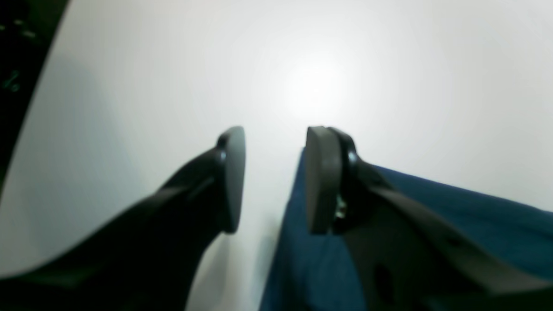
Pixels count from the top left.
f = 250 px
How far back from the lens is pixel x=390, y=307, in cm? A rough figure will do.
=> 7
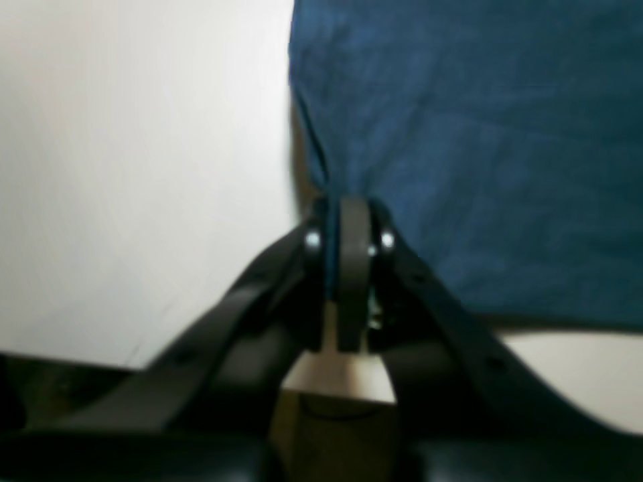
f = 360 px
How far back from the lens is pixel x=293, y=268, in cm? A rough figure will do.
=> 9
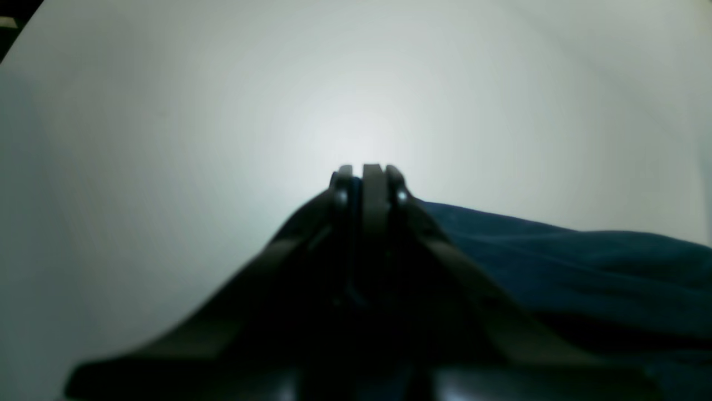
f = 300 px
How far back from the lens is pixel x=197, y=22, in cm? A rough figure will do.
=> 24
